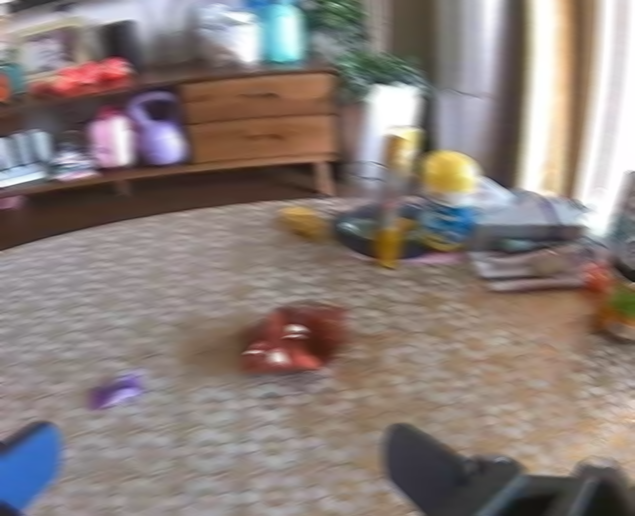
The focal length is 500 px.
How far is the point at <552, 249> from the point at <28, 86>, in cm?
191.0
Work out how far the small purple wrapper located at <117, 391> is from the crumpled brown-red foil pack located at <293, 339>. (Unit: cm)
16.0
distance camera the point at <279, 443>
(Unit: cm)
36.5
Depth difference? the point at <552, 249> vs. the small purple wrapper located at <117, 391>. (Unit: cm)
17.4
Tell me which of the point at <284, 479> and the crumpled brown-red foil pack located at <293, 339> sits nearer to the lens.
point at <284, 479>
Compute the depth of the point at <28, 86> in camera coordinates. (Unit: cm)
166.6
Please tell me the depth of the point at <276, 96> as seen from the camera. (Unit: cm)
162.3
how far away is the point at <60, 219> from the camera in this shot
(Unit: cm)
176.6
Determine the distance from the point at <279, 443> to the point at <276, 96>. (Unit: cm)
143.6
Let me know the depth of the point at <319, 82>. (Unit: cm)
161.6
